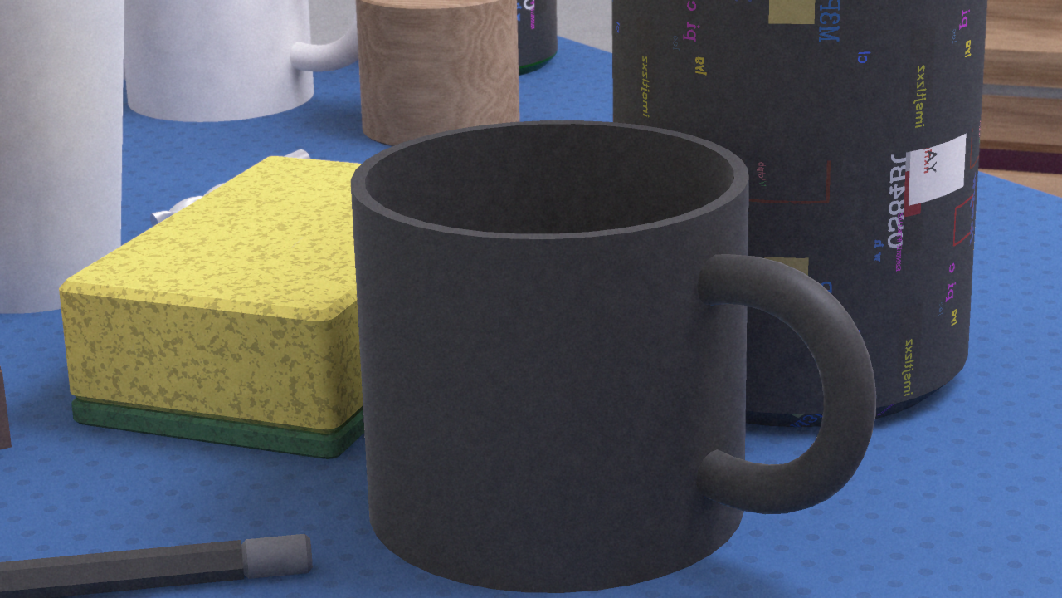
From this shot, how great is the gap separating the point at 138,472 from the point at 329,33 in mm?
3429

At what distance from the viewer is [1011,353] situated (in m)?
0.53

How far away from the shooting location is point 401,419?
0.42 meters

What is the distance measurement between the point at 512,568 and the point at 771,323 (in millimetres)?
96

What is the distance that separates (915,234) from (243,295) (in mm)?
155

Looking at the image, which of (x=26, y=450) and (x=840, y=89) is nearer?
(x=840, y=89)

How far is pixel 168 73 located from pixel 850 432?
41.8 cm

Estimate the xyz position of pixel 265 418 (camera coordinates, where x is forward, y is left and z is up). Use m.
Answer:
(0.480, 0.061, -0.028)

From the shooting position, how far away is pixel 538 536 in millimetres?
413

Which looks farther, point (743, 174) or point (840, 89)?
point (840, 89)

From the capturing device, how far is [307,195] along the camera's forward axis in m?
0.55

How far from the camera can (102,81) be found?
1.842 ft

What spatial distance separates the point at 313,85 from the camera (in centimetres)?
78.6

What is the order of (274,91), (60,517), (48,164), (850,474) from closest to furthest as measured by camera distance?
(850,474)
(60,517)
(48,164)
(274,91)

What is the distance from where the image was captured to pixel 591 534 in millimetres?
413

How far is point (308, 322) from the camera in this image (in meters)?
0.47

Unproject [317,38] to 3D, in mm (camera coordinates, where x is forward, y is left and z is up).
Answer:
(3815, 393, 478)

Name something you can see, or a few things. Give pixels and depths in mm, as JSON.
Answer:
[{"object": "sponge", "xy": [228, 318], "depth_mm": 474}]
